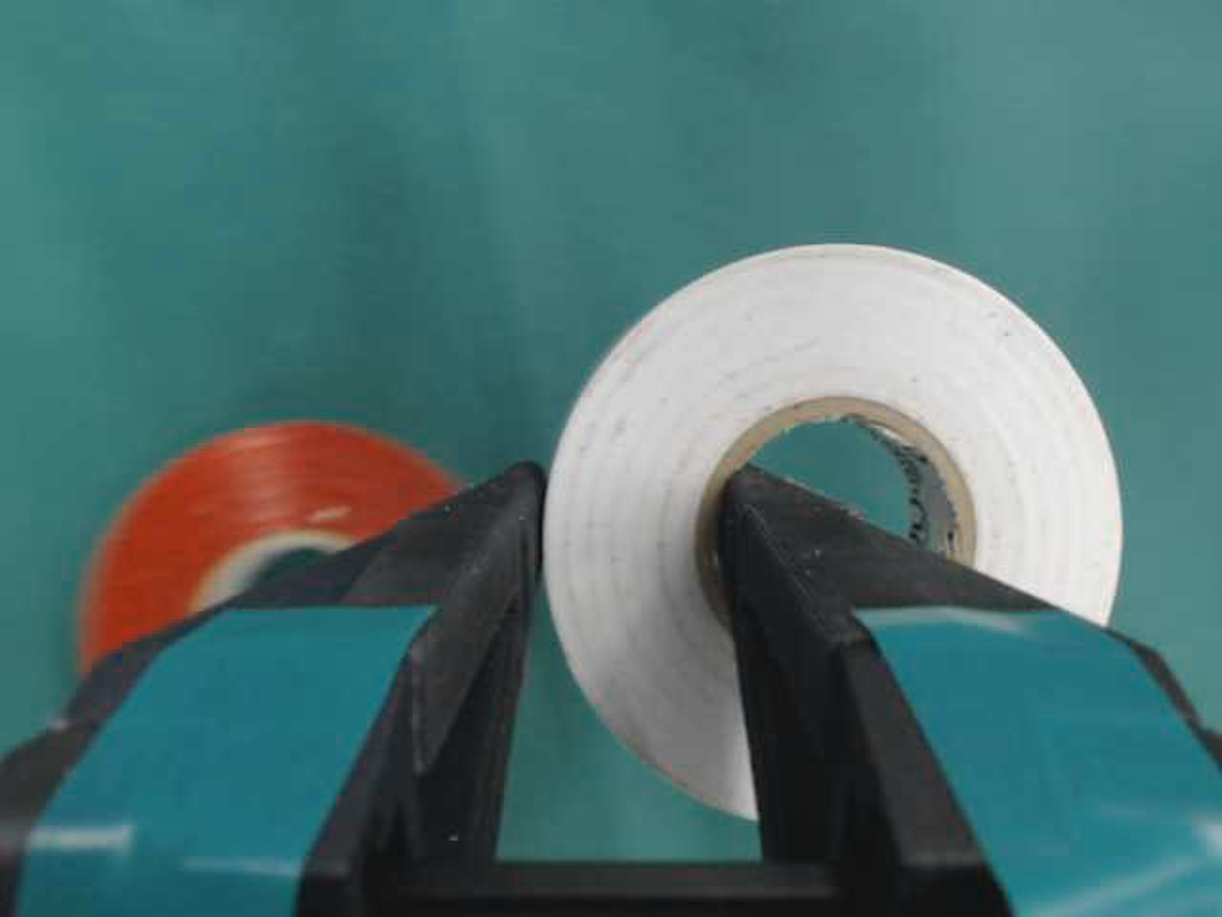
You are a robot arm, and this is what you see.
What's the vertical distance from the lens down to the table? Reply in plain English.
The camera is at 0.232 m.
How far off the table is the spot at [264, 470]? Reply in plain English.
It's 0.018 m up.
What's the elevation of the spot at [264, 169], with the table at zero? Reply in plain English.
It's 0.000 m up.
